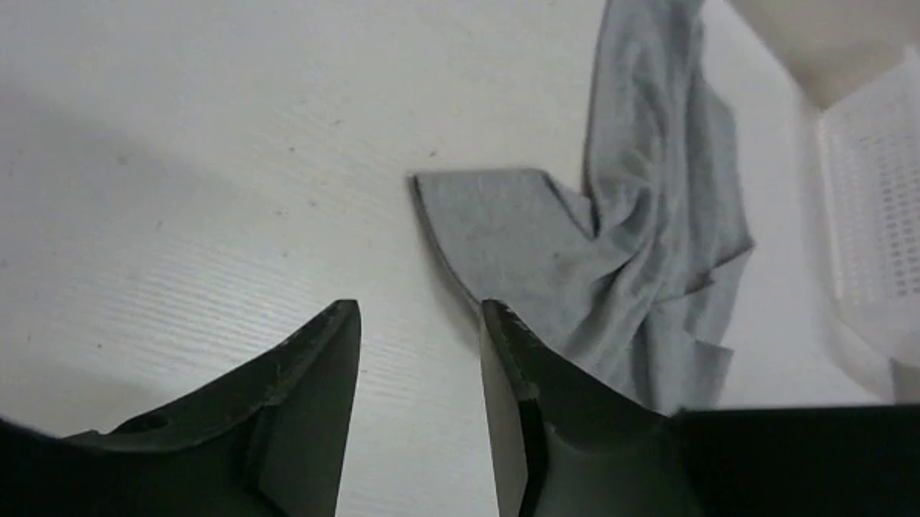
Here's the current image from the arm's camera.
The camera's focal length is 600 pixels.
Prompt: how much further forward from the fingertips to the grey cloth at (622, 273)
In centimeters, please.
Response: 14.3

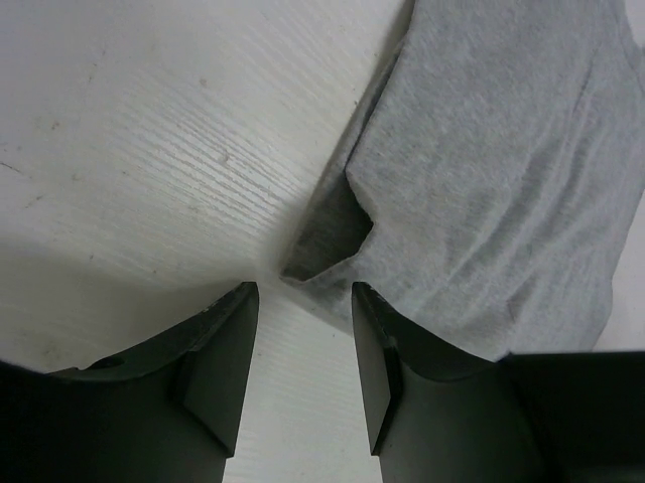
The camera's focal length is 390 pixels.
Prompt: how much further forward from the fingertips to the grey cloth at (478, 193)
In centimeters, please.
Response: 8.8

